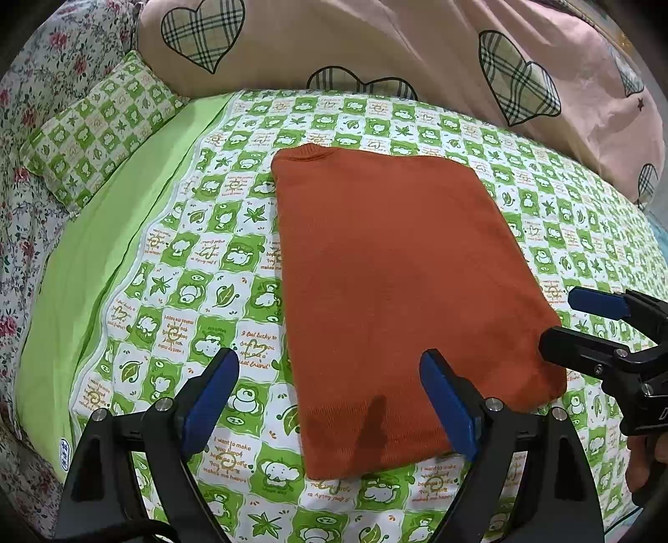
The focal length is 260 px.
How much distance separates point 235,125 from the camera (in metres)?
0.35

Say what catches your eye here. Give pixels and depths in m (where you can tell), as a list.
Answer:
- folded rust-orange knit garment (400, 292): 0.193 m
- green-and-white checked cartoon-print sheet (217, 250): 0.256 m
- matching checked pillow (99, 125)
- pink heart-patterned quilt (375, 45)

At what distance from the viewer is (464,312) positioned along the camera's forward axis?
185mm

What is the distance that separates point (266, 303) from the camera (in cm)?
22.7

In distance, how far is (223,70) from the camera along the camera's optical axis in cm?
36.0

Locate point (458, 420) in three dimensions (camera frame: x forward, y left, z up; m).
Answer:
(0.075, -0.047, -0.051)

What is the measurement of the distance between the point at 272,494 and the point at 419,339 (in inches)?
6.42

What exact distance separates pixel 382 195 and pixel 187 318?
0.22 metres

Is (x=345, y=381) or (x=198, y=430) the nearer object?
(x=198, y=430)

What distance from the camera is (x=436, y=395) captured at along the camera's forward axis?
3.87 inches

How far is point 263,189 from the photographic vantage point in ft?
0.96

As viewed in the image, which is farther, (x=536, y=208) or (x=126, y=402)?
(x=536, y=208)

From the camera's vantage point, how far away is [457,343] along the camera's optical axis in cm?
17.4

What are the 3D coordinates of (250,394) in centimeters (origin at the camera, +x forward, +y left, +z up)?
(18.4, 6.2, -9.0)

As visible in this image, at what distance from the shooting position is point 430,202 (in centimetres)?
23.8

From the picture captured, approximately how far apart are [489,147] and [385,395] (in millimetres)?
427

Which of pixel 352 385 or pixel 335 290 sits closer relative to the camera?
pixel 352 385

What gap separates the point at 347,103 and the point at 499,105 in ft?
0.98
